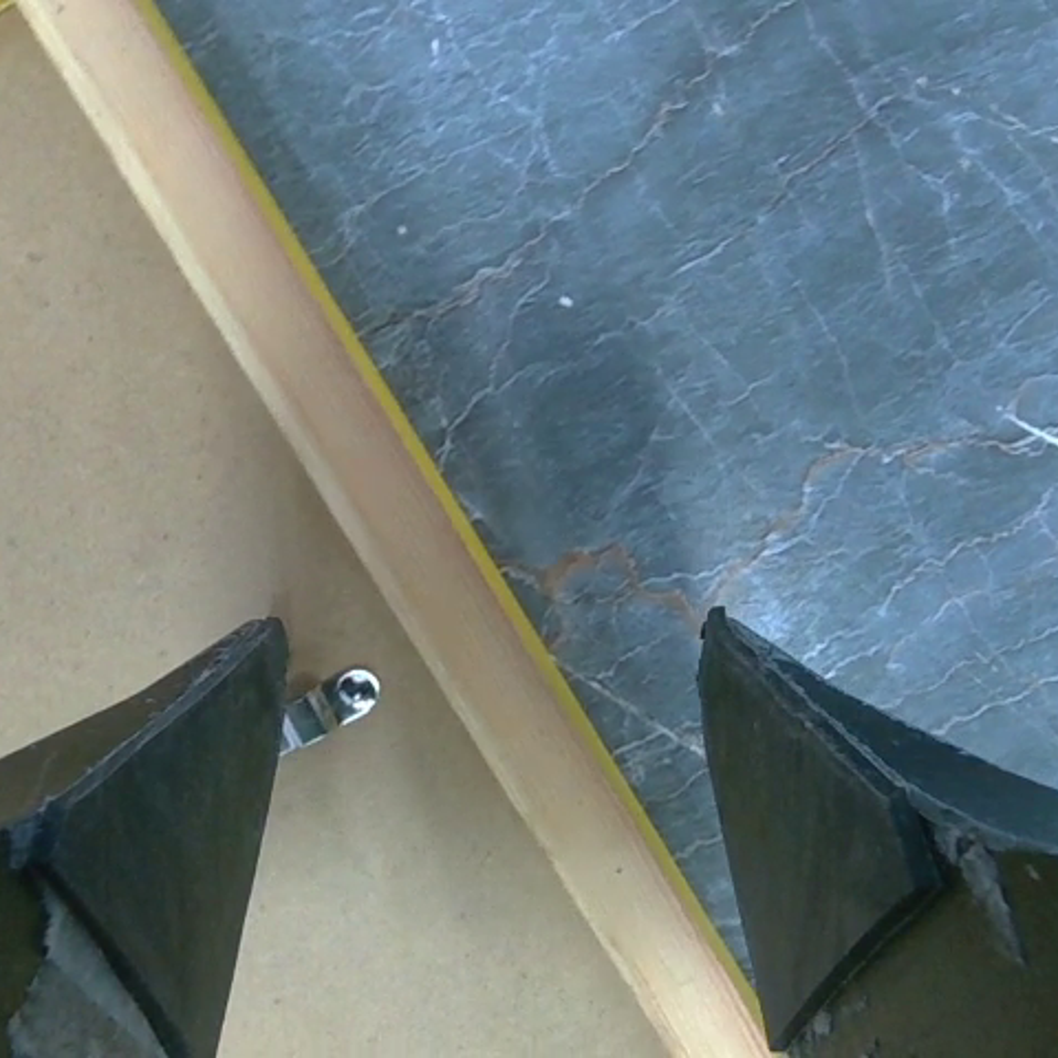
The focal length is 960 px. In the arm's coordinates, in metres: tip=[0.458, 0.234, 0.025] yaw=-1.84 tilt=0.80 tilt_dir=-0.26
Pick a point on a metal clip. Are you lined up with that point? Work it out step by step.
Metal clip: at (344, 695)
Going straight down, the gripper lands at: (489, 639)
Error right in the image ≈ -0.024 m
Error up in the image ≈ -0.011 m
Image right, in the arm's axes = (cos(yaw), sin(yaw)) = (cos(-1.84), sin(-1.84)) = (-0.266, -0.964)
Image up, in the arm's axes = (-sin(yaw), cos(yaw)) = (0.964, -0.266)
Move = error right × image right + error up × image up = -0.024 × (-0.266, -0.964) + (-0.011) × (0.964, -0.266) = (-0.004, 0.026) m
New position = tip + move = (0.458, 0.234) + (-0.004, 0.026) = (0.454, 0.260) m
Length of the move = √((-0.004)² + 0.026²) = 0.026 m
Lined up (within 0.02 m)? 0.026 ≥ 0.02, so no
